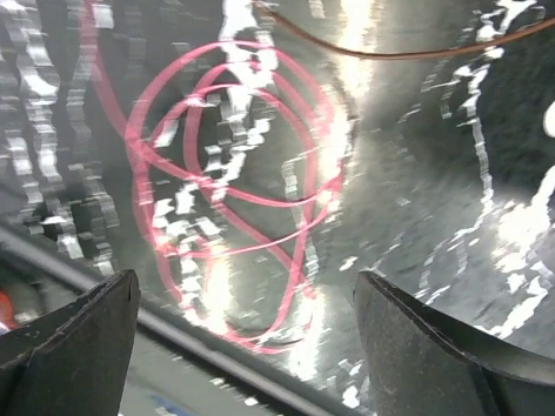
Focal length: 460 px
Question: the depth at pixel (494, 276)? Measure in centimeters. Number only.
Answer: 18.8

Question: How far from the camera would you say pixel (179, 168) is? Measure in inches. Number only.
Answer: 10.0

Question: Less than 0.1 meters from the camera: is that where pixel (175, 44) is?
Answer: No.

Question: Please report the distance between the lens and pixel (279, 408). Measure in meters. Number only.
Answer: 0.293

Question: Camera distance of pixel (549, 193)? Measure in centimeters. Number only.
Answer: 16.7

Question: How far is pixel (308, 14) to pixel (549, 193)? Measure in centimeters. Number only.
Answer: 11.2

